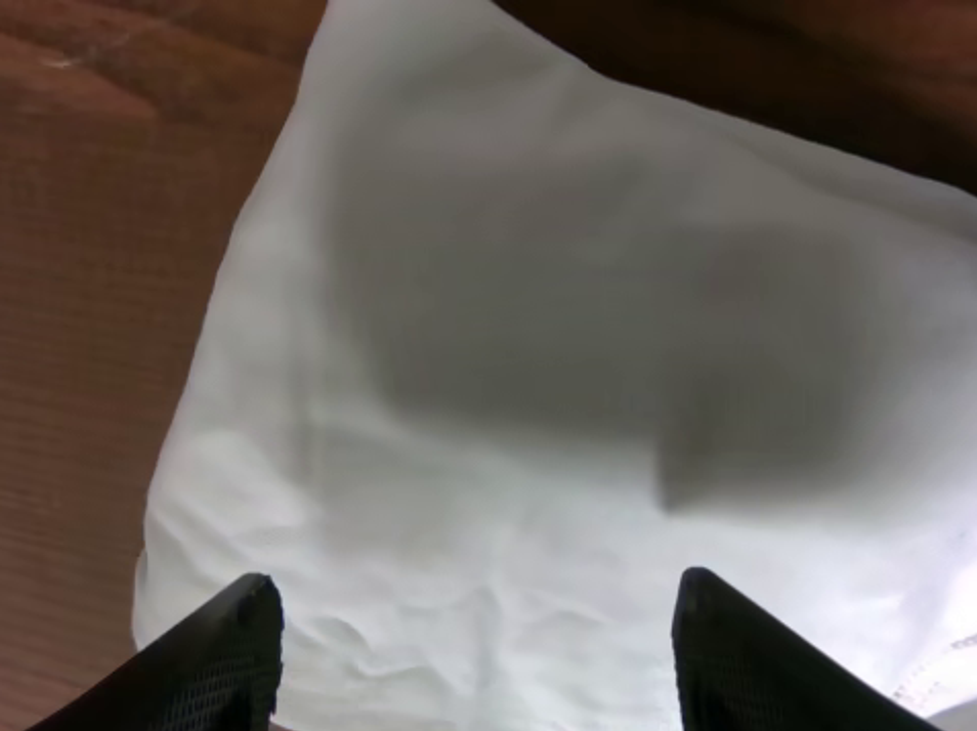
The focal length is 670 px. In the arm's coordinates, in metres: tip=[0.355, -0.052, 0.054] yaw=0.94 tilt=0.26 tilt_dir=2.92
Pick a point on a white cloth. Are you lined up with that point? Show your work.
White cloth: pixel (623, 345)
Spot straight below the gripper: (480, 481)
Error right in the picture ≈ 0.028 m
Error up in the picture ≈ 0.030 m
Picture right, in the arm's axes = (cos(yaw), sin(yaw)) = (cos(0.94), sin(0.94)) = (0.590, 0.808)
Picture up, in the arm's axes = (-sin(yaw), cos(yaw)) = (-0.808, 0.590)
Move = error right * picture right + error up * picture up = 0.028 * (0.590, 0.808) + 0.030 * (-0.808, 0.590) = (-0.008, 0.040) m
New position = tip + move = (0.355, -0.052) + (-0.008, 0.040) = (0.347, -0.012) m
Length of the move = sqrt((-0.008)^2 + 0.040^2) = 0.041 m
Lined up (within 0.02 m)? 0.041 >= 0.02, so no
